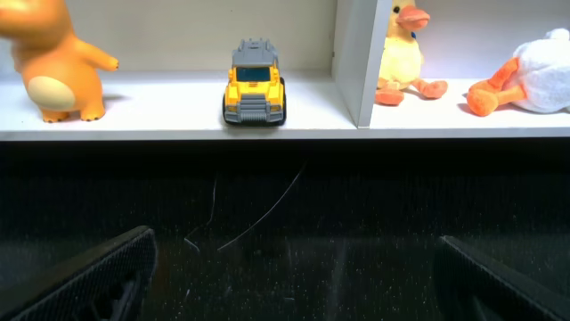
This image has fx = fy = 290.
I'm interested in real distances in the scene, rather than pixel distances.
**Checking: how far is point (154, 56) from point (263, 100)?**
They're about 10.5 inches apart.

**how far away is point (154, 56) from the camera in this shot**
17.3 inches.

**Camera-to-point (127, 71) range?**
I'd estimate 17.8 inches.

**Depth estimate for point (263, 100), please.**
Roughly 10.5 inches from the viewpoint.

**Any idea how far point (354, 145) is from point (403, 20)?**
Somewhere around 7.1 inches.

